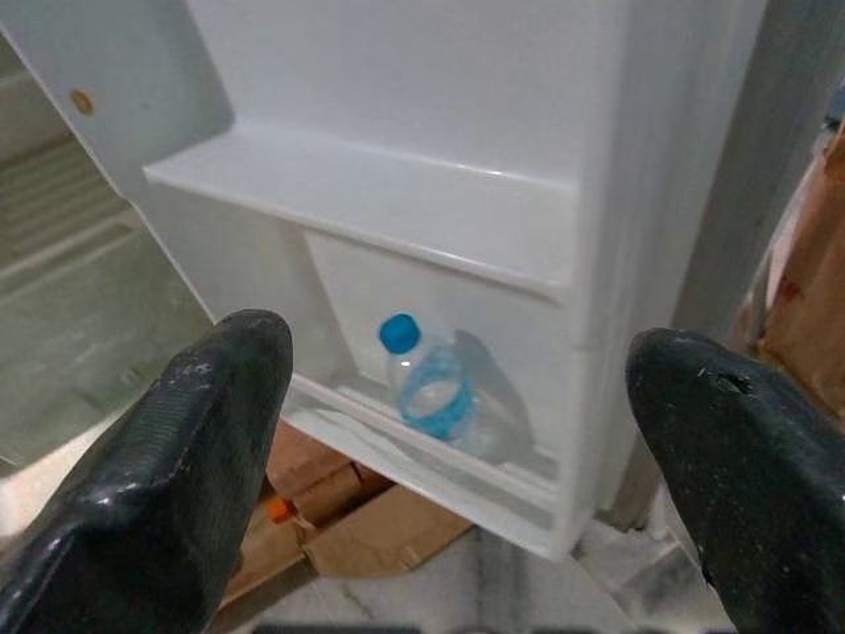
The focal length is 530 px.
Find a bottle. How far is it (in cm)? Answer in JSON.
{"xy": [427, 373], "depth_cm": 40.3}
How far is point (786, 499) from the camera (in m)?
0.061
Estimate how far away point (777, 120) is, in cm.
22.0
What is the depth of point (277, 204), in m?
0.295
